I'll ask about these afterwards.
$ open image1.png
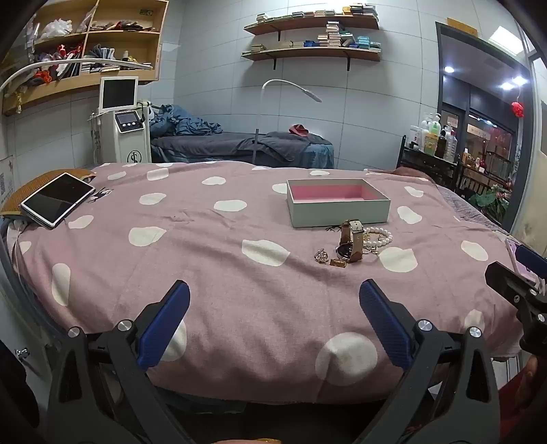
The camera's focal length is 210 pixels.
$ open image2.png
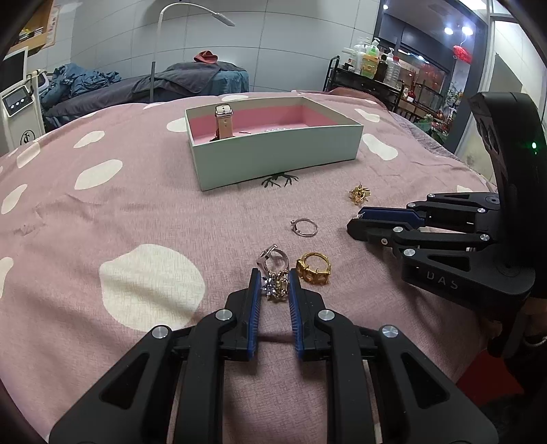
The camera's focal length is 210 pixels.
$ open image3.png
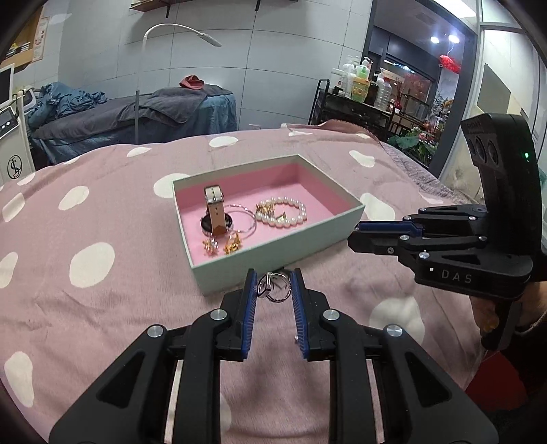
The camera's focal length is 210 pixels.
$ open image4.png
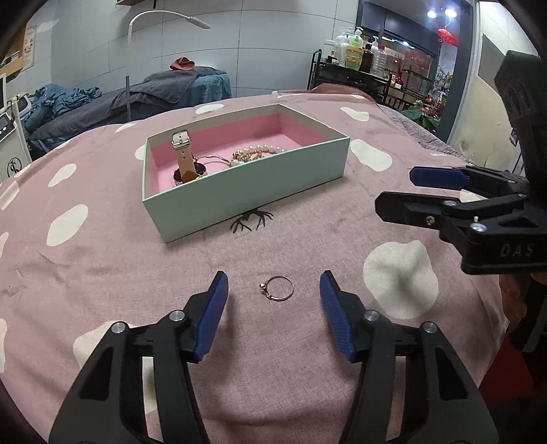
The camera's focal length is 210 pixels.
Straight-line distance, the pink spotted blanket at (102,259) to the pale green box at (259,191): 0.154 metres.
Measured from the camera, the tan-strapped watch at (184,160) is 0.195 metres away.
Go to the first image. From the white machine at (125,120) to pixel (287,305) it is 1.600 metres.
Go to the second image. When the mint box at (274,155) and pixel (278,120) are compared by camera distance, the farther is pixel (278,120).
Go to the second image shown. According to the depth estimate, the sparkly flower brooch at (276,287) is 0.119 metres from the camera.
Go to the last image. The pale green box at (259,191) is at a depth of 0.179 metres.
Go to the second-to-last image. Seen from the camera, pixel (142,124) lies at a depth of 0.686 metres.
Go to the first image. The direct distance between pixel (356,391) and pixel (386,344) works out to 0.139 metres.
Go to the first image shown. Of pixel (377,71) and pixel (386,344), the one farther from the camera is pixel (377,71).
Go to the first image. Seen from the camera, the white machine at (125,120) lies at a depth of 1.093 metres.
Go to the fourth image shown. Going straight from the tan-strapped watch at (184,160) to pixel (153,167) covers 0.059 metres.
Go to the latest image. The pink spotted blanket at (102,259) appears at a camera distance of 0.134 metres.
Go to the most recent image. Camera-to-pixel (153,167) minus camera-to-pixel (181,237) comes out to 0.053 metres.
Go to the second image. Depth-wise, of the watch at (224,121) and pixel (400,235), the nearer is pixel (400,235).
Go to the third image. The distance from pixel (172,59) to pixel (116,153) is 1.282 metres.
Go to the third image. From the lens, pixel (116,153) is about 0.369 metres away.
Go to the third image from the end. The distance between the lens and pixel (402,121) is 0.517 metres.
